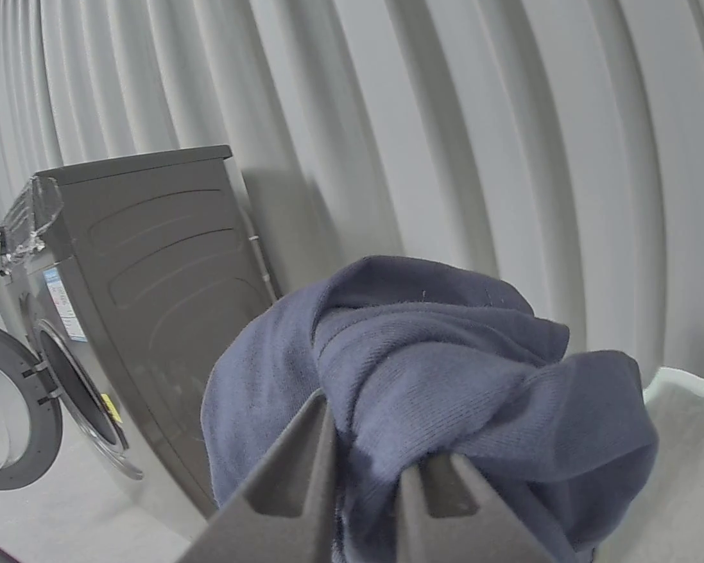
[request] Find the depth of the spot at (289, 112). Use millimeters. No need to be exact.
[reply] 752 mm.
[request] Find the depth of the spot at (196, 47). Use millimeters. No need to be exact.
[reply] 759 mm.
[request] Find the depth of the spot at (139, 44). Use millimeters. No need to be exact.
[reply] 802 mm.
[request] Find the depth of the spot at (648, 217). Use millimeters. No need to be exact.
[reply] 524 mm.
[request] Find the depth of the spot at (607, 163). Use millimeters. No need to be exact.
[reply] 523 mm.
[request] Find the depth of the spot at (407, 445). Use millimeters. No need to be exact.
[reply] 69 mm.
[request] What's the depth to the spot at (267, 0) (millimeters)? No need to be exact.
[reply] 592 mm.
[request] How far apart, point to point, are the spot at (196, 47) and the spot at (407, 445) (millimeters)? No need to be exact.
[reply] 1085 mm.
